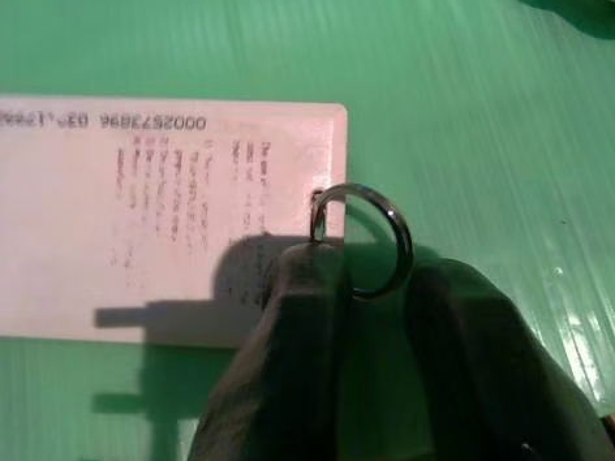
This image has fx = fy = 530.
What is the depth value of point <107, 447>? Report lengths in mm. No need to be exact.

115 millimetres

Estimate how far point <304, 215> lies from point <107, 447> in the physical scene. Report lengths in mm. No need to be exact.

64 millimetres

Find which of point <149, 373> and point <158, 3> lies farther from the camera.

Point <158, 3>

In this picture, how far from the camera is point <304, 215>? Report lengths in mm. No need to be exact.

118 millimetres

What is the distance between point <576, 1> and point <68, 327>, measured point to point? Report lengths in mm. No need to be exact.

141 millimetres

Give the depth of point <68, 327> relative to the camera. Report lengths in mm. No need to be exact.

117 millimetres

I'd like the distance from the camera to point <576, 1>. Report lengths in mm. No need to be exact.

127 millimetres

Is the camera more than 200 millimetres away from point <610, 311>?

No

